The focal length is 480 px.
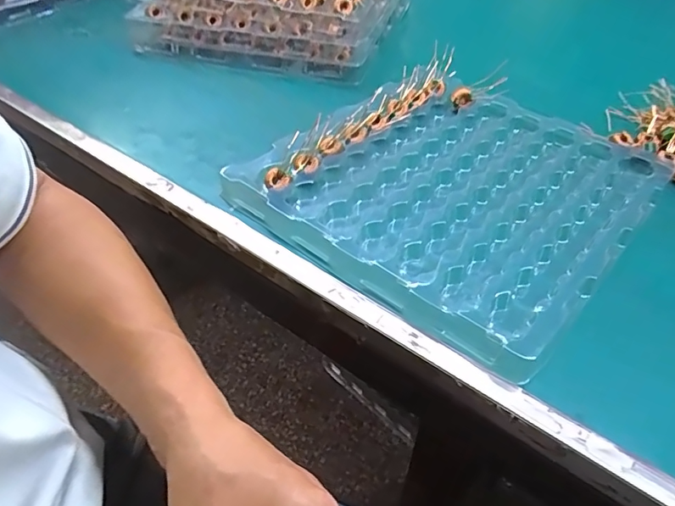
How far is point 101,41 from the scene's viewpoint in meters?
0.650

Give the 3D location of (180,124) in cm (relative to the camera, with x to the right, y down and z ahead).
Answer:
(-15.6, -12.8, 51.3)

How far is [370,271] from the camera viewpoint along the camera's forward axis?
339mm

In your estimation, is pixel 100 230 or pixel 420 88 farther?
pixel 420 88

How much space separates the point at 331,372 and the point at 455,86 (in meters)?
0.709

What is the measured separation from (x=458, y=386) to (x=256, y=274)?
0.580 ft

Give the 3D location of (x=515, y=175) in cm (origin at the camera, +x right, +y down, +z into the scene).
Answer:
(16.3, -7.1, 42.9)

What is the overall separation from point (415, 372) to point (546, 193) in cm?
20.5

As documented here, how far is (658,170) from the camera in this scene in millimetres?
413

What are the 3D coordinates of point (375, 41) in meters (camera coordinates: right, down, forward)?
(0.049, -0.254, 0.602)

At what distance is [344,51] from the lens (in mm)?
569

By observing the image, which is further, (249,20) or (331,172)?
(249,20)

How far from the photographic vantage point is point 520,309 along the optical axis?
312mm

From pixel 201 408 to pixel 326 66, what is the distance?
437 mm

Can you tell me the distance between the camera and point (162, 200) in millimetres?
415

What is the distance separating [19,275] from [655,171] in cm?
50.7

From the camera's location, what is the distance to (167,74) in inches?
23.26

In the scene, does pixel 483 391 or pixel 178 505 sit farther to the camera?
pixel 483 391

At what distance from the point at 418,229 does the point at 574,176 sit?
18.1 centimetres

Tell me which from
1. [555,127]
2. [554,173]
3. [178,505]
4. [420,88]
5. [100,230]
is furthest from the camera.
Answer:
[420,88]

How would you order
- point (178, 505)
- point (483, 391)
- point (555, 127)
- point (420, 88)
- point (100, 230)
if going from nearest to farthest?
point (178, 505)
point (483, 391)
point (100, 230)
point (555, 127)
point (420, 88)

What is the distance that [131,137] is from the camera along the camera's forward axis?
0.490 meters

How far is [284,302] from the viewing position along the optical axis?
367 millimetres
